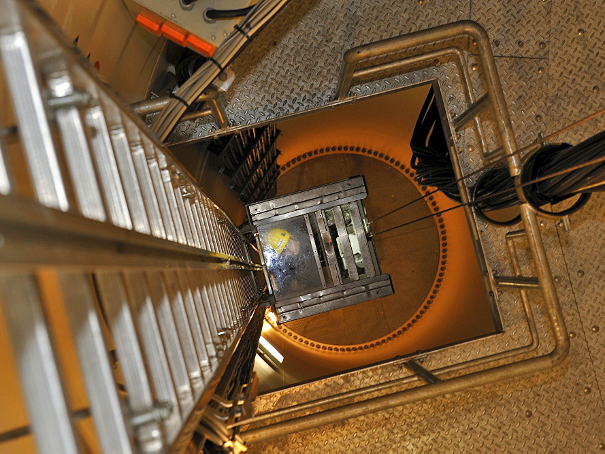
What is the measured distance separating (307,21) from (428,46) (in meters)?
0.79

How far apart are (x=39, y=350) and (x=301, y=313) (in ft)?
11.3

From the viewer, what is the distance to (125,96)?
261 cm

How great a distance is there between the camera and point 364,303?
175 inches

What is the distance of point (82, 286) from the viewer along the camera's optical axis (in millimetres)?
878

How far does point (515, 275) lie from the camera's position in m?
3.08

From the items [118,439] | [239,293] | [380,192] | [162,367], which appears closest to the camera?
[118,439]

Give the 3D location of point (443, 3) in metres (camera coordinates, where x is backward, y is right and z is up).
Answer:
(-2.99, 0.90, 1.43)

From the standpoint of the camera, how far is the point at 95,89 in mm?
1089

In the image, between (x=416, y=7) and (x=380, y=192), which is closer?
(x=416, y=7)

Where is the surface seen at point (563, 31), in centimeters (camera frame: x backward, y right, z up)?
(-301, 169, 126)

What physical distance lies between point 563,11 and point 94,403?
3424mm

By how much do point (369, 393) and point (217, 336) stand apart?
1456 mm

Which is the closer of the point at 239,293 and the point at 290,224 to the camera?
the point at 239,293

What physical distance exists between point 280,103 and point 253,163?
1.13 m

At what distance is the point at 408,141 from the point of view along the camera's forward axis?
165 inches

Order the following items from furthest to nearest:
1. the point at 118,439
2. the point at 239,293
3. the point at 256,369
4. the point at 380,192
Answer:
the point at 380,192
the point at 256,369
the point at 239,293
the point at 118,439

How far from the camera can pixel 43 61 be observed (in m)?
0.95

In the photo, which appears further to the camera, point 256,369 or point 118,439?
point 256,369

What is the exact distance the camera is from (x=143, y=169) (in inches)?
56.3

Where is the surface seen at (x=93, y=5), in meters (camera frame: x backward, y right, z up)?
(-2.10, -0.92, 0.97)

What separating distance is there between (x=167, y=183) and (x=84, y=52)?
0.88 m

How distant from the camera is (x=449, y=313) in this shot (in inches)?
165
